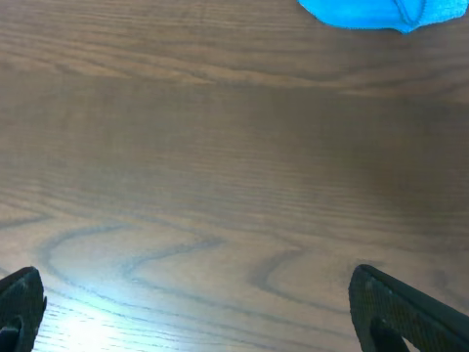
gripper translation to the cloth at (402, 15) - 9 in right, 3 in up, 13 in forward
